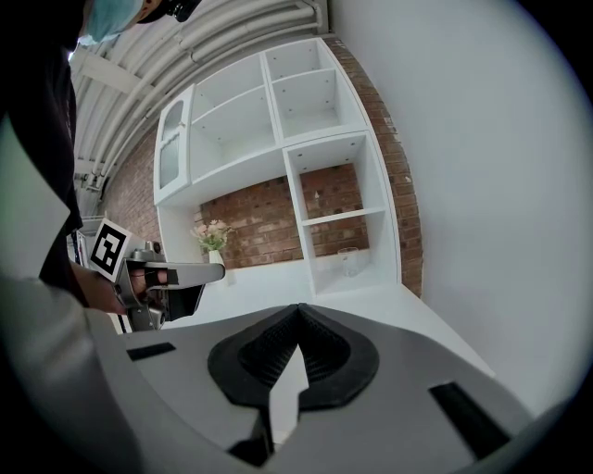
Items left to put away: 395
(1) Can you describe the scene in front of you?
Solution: I see a white cabinet with open shelves against a brick wall, with pink flowers in a vase at its left side. On the left, a person in dark clothing is holding a gripper with a black-and-white marker on it. My own gripper is at the bottom of the view, and a plain pale wall is on the right.
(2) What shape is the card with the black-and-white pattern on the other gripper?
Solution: The patterned card is square.
(3) What's the straight distance from the cup at x=348, y=260 over to the spot at pixel x=292, y=307 (centimetres)?
Solution: 55.8 centimeters
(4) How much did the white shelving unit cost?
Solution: I can't tell what the shelving unit cost from the photo.
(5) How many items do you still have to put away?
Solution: I still have 395 items to put away.
(6) Looking at this photo, what's the depth of the cup at x=348, y=260 (centimetres)?
Solution: 60.3 centimeters
